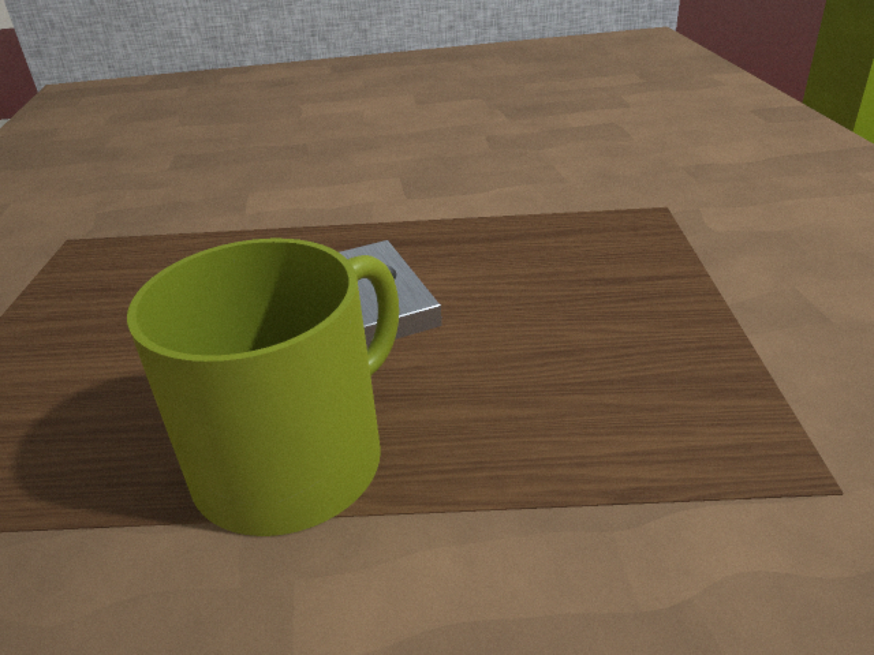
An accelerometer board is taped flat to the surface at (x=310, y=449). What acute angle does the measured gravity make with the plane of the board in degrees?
0
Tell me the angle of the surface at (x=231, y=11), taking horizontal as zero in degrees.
90
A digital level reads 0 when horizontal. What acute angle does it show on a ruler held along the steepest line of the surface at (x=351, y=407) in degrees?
90
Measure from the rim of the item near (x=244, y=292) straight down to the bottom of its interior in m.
0.084
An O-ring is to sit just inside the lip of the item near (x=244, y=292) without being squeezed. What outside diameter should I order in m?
0.078
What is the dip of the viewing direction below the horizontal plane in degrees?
35
